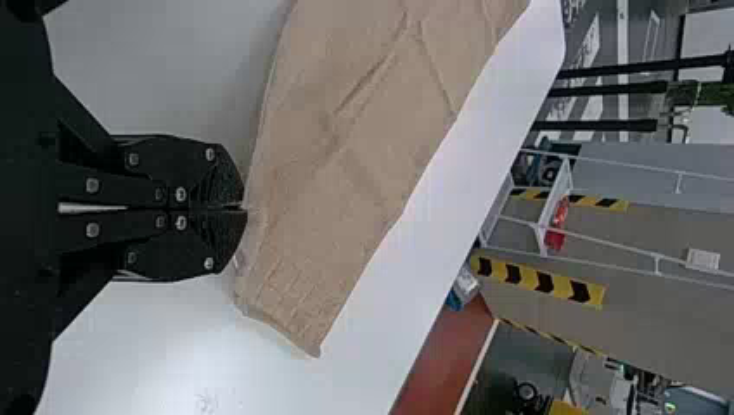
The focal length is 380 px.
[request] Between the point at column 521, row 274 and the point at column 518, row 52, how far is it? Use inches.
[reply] 71.6 inches.
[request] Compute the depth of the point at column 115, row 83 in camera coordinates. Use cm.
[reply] 27.4 centimetres.
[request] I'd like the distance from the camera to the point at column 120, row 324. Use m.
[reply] 0.286 metres.
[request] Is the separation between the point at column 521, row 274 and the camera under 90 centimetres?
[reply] No.
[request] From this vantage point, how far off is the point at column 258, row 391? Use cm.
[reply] 38.9 centimetres.
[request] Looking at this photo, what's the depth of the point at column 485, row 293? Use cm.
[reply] 269.6 centimetres.
